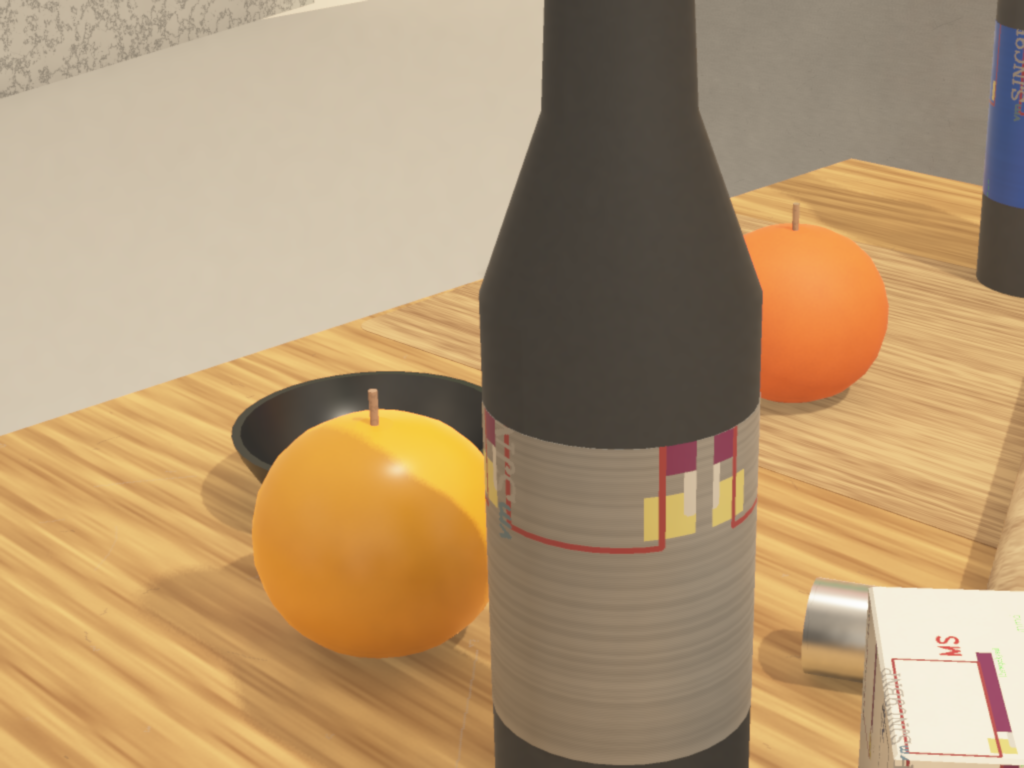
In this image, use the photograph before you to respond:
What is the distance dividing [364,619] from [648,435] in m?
0.15

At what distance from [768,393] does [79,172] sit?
3.61 meters

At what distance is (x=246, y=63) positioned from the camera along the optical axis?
5.13 metres

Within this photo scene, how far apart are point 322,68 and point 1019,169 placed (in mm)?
4433

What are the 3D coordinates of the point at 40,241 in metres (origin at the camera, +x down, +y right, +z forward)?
(-0.289, -0.955, 3.566)

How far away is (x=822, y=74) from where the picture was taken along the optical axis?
6.381ft

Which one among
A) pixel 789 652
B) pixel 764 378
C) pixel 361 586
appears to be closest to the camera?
pixel 361 586

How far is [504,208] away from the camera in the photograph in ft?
12.13

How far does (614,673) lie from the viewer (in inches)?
14.68

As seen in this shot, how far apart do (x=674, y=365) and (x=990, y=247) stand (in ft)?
1.52

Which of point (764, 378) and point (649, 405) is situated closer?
point (649, 405)

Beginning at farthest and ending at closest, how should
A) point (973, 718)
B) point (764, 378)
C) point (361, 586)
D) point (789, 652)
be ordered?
point (764, 378) > point (789, 652) > point (361, 586) > point (973, 718)

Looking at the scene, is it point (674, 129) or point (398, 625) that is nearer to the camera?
point (674, 129)

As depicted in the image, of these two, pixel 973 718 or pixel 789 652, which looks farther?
pixel 789 652

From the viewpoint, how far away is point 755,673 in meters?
0.49

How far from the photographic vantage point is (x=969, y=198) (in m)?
0.91

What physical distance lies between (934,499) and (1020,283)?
0.693 ft

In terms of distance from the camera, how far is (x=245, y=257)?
3.43m

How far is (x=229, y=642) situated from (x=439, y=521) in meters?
0.09

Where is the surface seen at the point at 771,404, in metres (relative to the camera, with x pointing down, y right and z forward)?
(0.008, 0.098, 0.664)

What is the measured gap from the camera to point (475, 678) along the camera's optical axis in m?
0.49

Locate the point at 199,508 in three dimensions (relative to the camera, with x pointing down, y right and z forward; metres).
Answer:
(0.042, -0.106, 0.595)

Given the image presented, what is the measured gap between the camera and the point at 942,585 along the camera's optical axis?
533 mm
